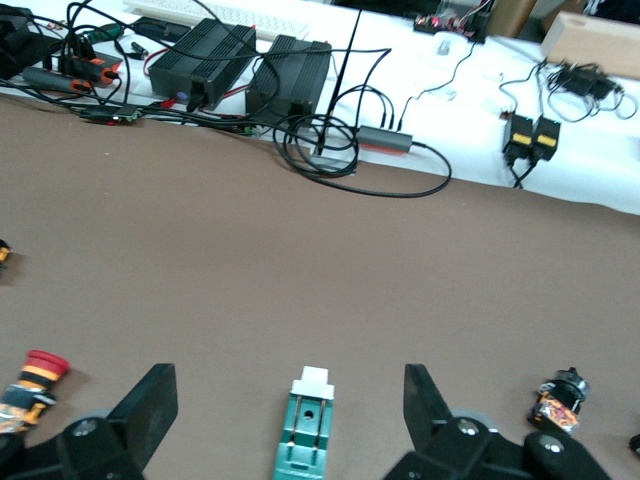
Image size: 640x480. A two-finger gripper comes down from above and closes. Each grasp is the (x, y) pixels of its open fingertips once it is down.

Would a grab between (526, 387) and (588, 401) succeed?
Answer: Yes

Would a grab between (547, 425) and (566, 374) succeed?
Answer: No

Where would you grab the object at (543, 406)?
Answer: [[528, 383], [580, 420]]

